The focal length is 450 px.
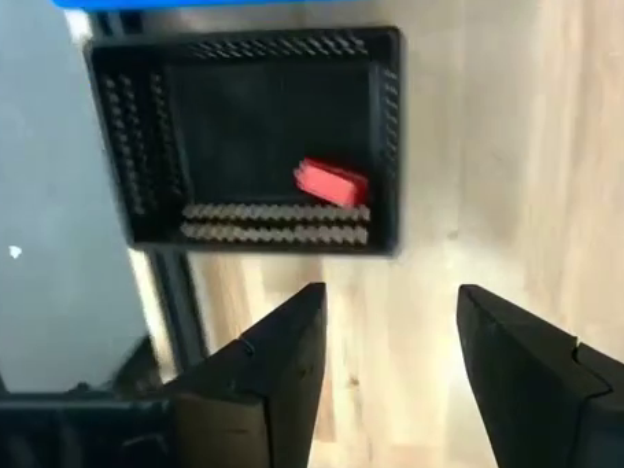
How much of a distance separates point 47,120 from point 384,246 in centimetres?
125.9

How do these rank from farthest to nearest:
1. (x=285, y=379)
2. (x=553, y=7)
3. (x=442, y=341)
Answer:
(x=442, y=341), (x=553, y=7), (x=285, y=379)

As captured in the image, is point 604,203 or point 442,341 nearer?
point 604,203

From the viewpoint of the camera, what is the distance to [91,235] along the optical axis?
1.34 m

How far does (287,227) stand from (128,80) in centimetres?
11.5

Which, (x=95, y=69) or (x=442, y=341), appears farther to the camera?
(x=442, y=341)

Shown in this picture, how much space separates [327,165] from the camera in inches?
10.65

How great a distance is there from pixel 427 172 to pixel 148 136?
0.16m

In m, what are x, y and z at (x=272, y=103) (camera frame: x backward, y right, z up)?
(-0.265, -0.023, 0.076)

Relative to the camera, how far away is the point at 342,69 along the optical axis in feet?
0.82

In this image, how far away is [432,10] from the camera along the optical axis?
0.752 ft

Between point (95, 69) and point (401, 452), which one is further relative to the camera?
point (401, 452)

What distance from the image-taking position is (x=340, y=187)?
0.25 m

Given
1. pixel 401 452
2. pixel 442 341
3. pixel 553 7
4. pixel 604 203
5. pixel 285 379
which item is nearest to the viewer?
pixel 285 379

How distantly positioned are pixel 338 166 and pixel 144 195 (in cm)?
11.3

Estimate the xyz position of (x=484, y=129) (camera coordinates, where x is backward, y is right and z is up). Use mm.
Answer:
(-247, 100, 60)

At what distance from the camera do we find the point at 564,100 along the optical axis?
0.761 ft

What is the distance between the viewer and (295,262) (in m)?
0.30

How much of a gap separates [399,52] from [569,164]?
0.13 metres

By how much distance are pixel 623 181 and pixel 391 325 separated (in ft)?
0.56

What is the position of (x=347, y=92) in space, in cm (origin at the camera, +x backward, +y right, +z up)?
(-25.4, 2.1, 8.1)

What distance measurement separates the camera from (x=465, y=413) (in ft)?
1.07

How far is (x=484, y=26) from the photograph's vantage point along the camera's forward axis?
227 mm
